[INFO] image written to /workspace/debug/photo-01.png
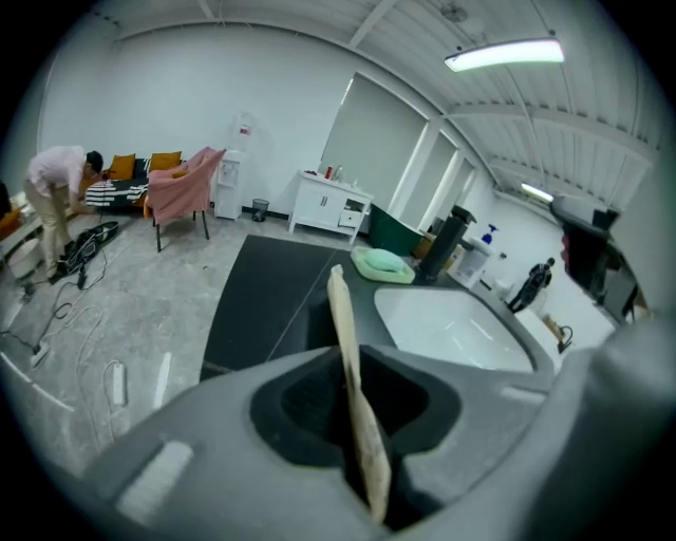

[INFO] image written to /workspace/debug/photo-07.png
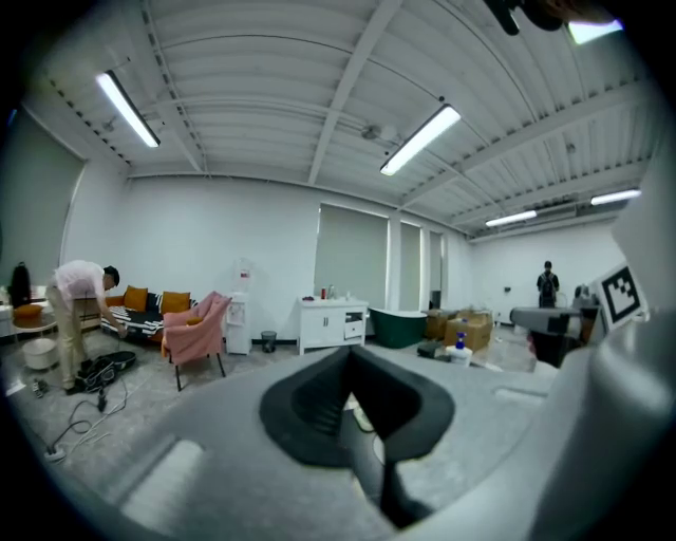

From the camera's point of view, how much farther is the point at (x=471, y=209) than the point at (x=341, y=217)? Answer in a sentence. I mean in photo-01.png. The point at (x=471, y=209) sits deeper in the scene than the point at (x=341, y=217), by 1.20 metres.
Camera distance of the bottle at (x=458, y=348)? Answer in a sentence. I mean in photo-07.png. The camera's distance to the bottle at (x=458, y=348) comes out to 0.44 metres.
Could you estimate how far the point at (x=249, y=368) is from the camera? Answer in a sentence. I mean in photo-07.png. The camera's distance to the point at (x=249, y=368) comes out to 1.46 metres.
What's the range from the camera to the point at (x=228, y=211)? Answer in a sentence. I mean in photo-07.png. Relative to the camera, the point at (x=228, y=211) sits at a depth of 2.03 metres.
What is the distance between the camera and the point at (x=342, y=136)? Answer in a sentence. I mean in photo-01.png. The estimated depth of the point at (x=342, y=136) from the camera is 1.83 metres.
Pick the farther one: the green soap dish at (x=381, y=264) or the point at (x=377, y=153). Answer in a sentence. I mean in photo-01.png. Between the green soap dish at (x=381, y=264) and the point at (x=377, y=153), the more distant from the lens is the point at (x=377, y=153).
